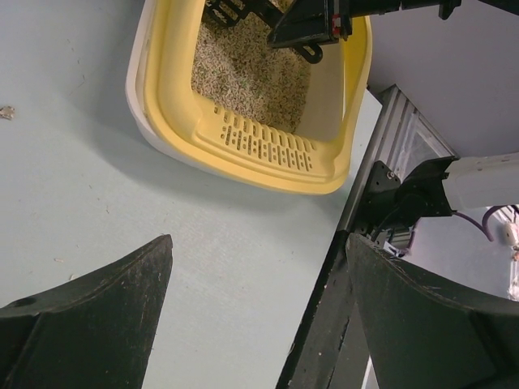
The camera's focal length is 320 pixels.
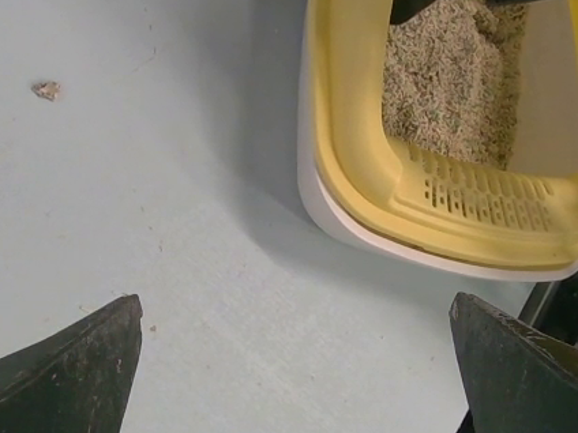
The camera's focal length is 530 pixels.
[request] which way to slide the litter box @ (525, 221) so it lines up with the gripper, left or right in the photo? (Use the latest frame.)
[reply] Left
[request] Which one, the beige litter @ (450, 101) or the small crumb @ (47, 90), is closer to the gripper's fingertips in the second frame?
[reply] The small crumb
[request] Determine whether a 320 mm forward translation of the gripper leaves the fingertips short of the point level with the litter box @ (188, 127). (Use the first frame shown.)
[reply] Nope
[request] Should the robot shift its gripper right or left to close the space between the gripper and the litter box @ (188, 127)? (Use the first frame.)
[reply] Left
